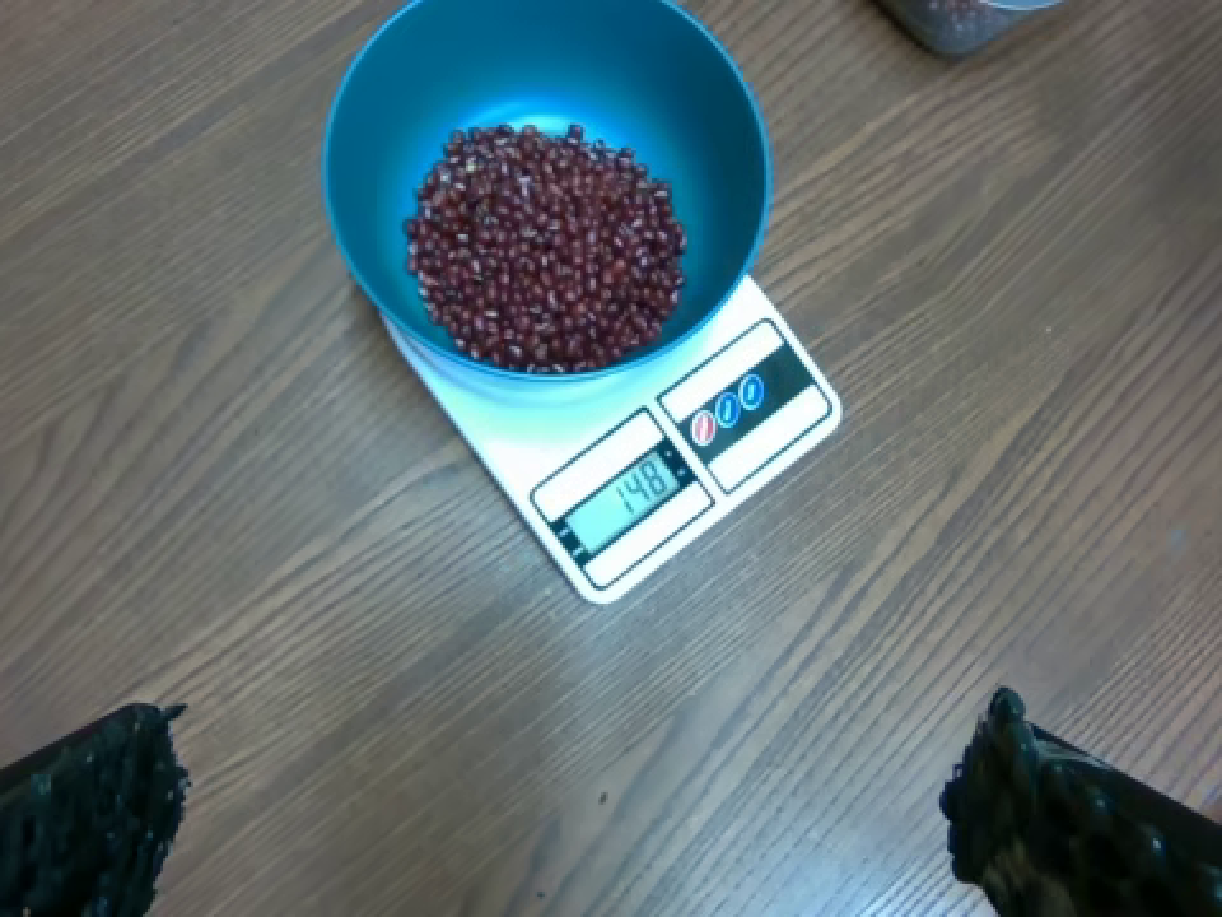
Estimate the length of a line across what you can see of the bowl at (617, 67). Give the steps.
Physical size ~ 16.8 cm
Opposite edges: (324, 191), (770, 191)
Apparent size = 770 - 324 = 446 px
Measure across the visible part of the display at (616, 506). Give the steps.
Physical size ~ 5.2 cm
Opposite edges: (576, 537), (668, 468)
Apparent size = sqrt((668 - 576)**2 + (537 - 468)**2) = 115 px
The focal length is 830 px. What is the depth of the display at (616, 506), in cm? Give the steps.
Distance from the camera = focal length * physical size / apparent size = 830 * 5.2 / 115 = 37.5 cm
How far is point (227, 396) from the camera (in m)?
0.387
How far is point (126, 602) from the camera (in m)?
0.369
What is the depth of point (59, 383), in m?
0.383
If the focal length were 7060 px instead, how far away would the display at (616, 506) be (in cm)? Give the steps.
Distance from the camera = focal length * physical size / apparent size = 7060 * 5.2 / 115 = 319.2 cm
